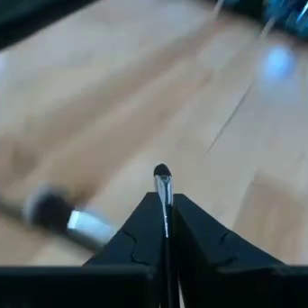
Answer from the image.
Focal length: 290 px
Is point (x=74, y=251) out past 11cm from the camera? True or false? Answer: true
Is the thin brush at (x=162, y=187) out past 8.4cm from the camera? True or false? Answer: true
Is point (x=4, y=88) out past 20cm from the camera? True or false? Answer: true
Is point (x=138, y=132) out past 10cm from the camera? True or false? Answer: true
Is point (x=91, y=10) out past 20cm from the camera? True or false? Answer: true
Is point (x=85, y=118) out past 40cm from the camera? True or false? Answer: false
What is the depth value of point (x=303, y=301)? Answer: roughly 3.7cm
